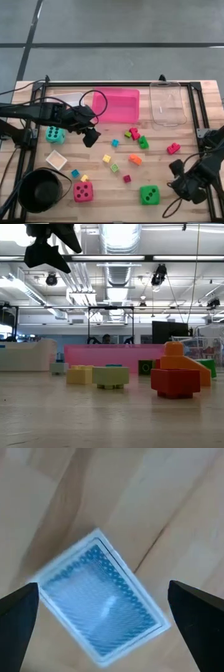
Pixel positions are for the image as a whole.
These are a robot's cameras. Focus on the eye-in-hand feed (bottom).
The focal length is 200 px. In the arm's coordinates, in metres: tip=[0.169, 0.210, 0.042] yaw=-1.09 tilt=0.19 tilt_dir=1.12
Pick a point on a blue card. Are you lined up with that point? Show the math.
Blue card: pixel (99, 597)
Spot straight below the gripper: (109, 574)
Offset right in the picture ≈ -0.007 m
Offset up in the picture ≈ -0.018 m
Picture right, in the arm's axes = (cos(yaw), sin(yaw)) = (cos(-1.09), sin(-1.09)) = (0.462, -0.887)
Picture up, in the arm's axes = (-sin(yaw), cos(yaw)) = (0.887, 0.462)
Move = offset right * picture right + offset up * picture up = -0.007 * (0.462, -0.887) + (-0.018) * (0.887, 0.462) = (-0.019, -0.002) m
Goal = tip + move = (0.169, 0.210) + (-0.019, -0.002) = (0.150, 0.208) m
Length of the move = sqrt((-0.019)^2 + (-0.002)^2) = 0.019 m
Lined up (within 0.02 m)? 0.019 < 0.02, so yes
